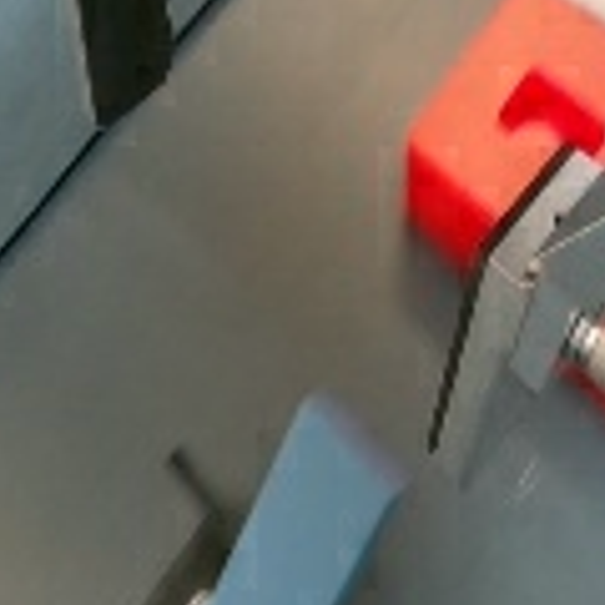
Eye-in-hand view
The surface at (x=511, y=128): how much farther than the surface at (x=113, y=78) (centimetres)? A rough figure will do. Spell it out.

Twenty-two centimetres.

Could you estimate how far the surface at (x=42, y=426) is from the camera (centimetres)? A rough figure will do. Spell it out.

Thirty-nine centimetres.

Can you tell how far the surface at (x=299, y=47) is from the camera (centimetres)? A rough figure will do. Spell it out.

Forty-five centimetres.

How far off is the surface at (x=189, y=52) from whoever took this picture (centimetres)? A rough figure will do. Spell it out.

Forty-six centimetres.

What's the distance to the surface at (x=214, y=194) from the camera position (centimetres)? A rough figure will do. Spell it out.

Forty-two centimetres.

From where this photo was taken, how far away is the surface at (x=244, y=153) (centimetres)? A rough figure will do. Spell it out.

Forty-three centimetres.

How much distance lies between the surface at (x=113, y=78) and the surface at (x=511, y=128), point to point (centimetres)? A rough figure will do. Spell it out.

Twenty-six centimetres.

Estimate, in the real 3D scene, the distance from the surface at (x=244, y=153) to the surface at (x=299, y=47). In centimetres, please. A rough figure will do. Spell it out.

Six centimetres.

